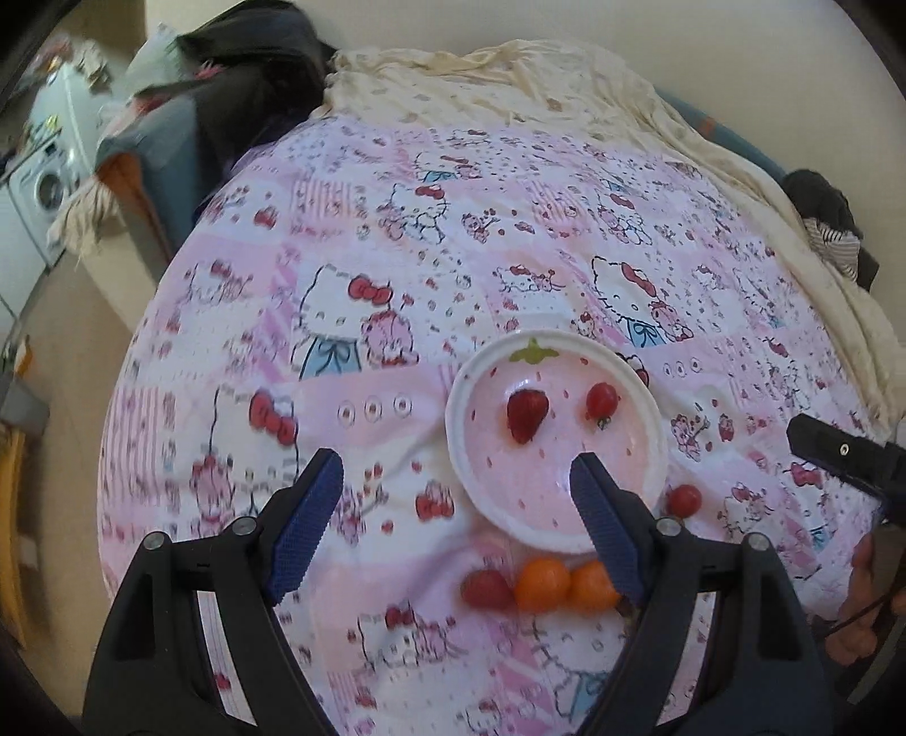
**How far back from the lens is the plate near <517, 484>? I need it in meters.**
0.261

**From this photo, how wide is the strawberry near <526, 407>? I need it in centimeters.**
3.0

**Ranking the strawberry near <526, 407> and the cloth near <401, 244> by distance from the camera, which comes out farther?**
cloth

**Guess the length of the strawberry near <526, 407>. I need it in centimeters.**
4.3

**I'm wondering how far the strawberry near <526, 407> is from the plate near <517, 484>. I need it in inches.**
2.4

